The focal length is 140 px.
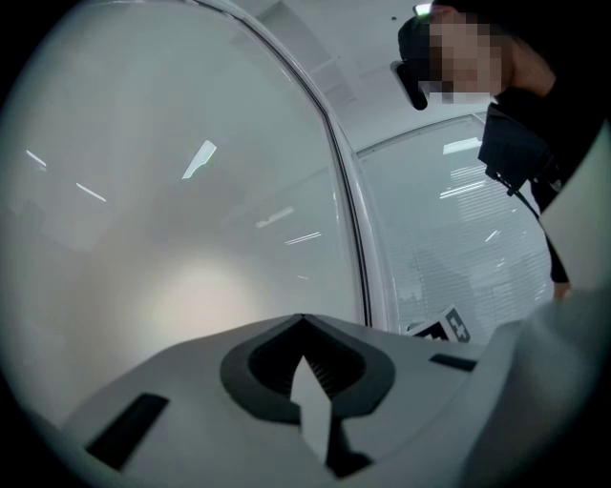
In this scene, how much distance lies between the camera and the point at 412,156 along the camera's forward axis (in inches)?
34.38

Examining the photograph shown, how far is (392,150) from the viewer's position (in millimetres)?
991

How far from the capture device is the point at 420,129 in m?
0.83

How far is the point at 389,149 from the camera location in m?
1.01

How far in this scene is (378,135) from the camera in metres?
1.00
